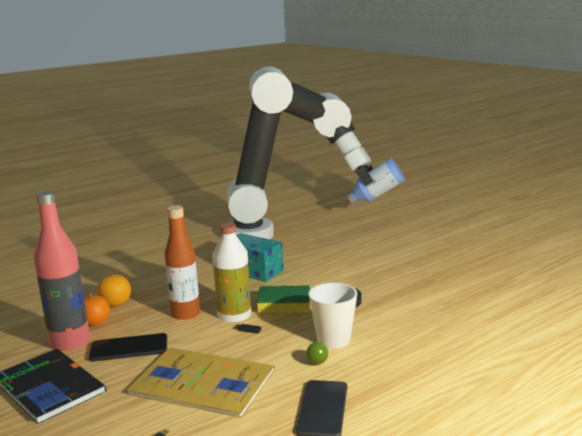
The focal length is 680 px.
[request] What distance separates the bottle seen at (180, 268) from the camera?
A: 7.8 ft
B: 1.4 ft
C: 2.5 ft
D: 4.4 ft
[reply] D: 4.4 ft
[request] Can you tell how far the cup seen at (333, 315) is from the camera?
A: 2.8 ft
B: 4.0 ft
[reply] B: 4.0 ft
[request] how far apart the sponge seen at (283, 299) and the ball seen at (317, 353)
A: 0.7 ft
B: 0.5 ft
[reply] A: 0.7 ft
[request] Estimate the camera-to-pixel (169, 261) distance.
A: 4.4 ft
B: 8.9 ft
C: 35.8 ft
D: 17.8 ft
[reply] A: 4.4 ft
